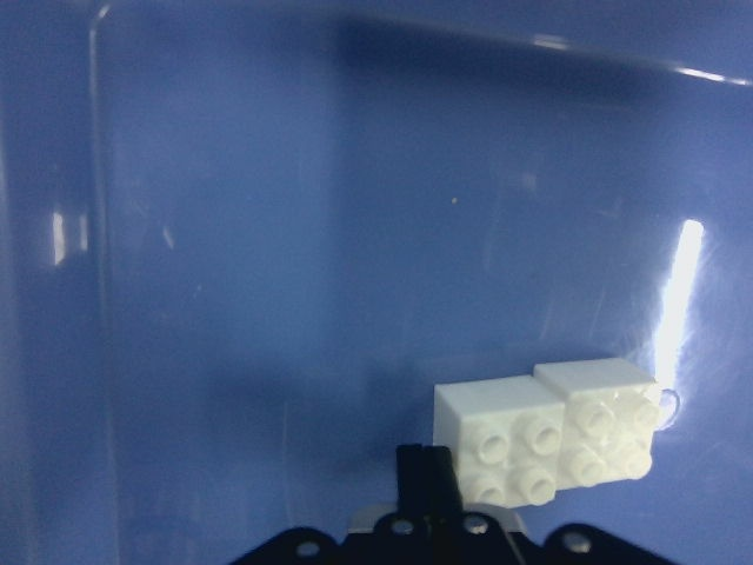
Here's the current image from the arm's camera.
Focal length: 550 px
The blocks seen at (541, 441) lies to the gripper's right.
